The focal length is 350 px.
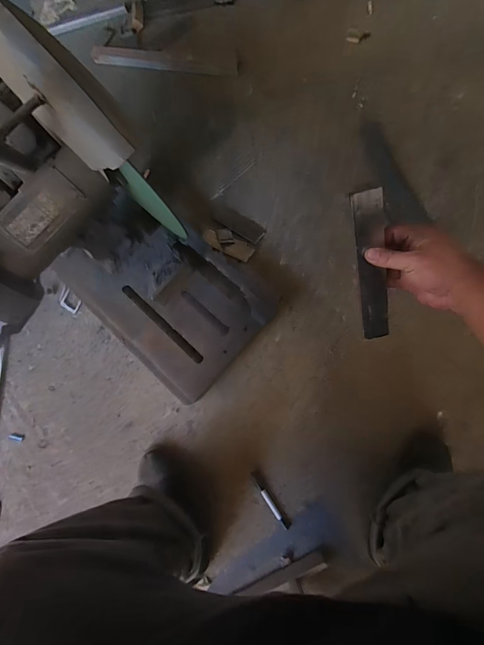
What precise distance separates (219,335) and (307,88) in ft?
2.200

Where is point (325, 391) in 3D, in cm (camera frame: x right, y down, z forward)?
(18.6, 15.3, 78.2)

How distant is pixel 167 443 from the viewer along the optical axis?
2.717 feet

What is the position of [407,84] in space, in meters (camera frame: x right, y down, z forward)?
(0.400, -0.575, 0.850)

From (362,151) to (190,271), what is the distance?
1.658 feet

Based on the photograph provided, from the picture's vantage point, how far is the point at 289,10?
3.020 feet

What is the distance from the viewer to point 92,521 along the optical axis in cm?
55.9

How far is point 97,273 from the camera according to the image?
33.94 inches

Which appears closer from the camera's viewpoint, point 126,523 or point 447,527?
point 447,527

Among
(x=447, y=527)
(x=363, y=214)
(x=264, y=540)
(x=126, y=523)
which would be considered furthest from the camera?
(x=264, y=540)

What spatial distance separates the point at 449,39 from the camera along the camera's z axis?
835 millimetres

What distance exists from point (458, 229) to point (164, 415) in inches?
31.32

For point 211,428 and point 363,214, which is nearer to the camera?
point 363,214

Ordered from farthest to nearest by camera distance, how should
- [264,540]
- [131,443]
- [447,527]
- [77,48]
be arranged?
[77,48]
[131,443]
[264,540]
[447,527]

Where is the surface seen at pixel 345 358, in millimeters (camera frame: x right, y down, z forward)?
(228, 80, 777)

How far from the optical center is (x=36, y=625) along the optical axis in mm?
353

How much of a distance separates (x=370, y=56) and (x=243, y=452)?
3.313 ft

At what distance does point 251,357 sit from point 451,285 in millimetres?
479

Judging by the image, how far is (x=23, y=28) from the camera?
0.307 metres

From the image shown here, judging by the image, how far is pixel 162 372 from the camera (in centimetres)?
79.3

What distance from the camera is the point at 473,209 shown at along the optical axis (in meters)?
0.779

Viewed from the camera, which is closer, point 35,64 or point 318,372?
point 35,64

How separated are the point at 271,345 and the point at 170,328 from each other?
0.770 feet
